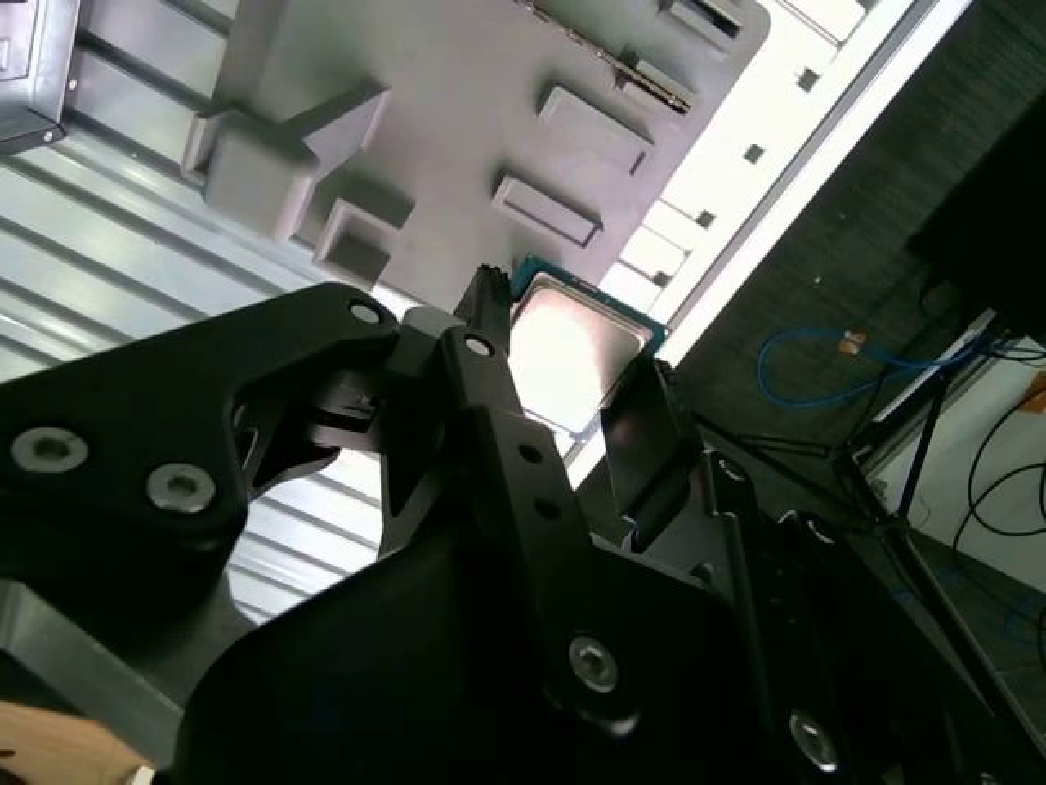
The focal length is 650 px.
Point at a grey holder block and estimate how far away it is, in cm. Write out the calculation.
Position in the image: (528, 205)
Edge pixels: (497, 188), (594, 242)
Size in the image = sqrt((594 - 497)^2 + (242 - 188)^2) = 111 px
True size: about 5.7 cm
Distance from the camera = focal length * true size / size in the image = 650 * 5.7 / 111 = 33.4 cm
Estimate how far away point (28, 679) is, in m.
0.065
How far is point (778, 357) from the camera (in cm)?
133.5
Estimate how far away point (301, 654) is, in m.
0.060
